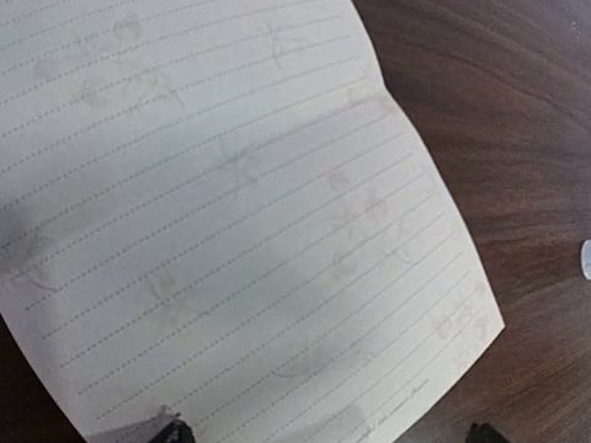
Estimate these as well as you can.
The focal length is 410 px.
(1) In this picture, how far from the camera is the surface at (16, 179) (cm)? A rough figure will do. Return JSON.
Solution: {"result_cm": 9}
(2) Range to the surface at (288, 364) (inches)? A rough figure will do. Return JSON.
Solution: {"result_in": 4}
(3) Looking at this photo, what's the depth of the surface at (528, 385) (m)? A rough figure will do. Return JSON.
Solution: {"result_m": 0.16}
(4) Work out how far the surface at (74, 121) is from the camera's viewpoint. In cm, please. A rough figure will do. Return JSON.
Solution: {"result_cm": 10}
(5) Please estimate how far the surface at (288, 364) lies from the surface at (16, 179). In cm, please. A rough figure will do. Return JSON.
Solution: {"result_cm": 9}
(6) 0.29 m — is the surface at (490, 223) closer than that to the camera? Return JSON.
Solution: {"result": true}
